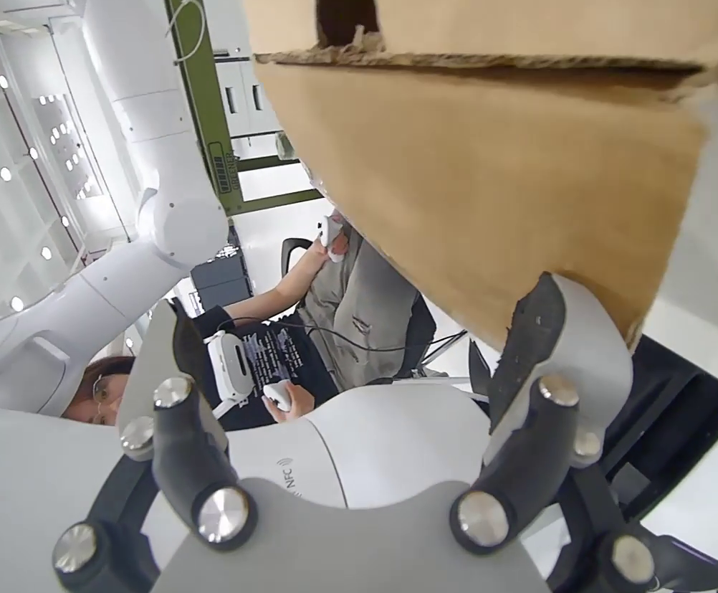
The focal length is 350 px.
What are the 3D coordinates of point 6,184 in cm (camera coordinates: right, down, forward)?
(-557.5, -174.8, 499.9)

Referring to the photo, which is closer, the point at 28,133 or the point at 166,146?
the point at 166,146

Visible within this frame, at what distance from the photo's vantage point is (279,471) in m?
0.289

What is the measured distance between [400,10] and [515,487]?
13.7 centimetres

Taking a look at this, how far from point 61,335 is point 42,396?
71mm

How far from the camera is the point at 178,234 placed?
0.456m

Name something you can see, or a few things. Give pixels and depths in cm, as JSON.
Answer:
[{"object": "person", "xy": [256, 347], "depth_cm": 87.1}]

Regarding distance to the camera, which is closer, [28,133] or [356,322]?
[356,322]

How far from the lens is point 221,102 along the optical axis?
638 millimetres

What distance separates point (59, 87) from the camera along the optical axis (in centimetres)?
506.3

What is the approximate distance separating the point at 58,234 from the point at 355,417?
7820 millimetres

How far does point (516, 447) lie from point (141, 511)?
8.2cm

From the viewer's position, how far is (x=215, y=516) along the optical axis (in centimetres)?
5.6

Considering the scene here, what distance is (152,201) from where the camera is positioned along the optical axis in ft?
1.434

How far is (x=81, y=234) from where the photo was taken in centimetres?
610.6

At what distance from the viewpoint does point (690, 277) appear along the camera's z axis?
0.594ft

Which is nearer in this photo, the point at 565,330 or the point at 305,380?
the point at 565,330

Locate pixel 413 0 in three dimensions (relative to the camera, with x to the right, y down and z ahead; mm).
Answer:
(16, -91, 97)
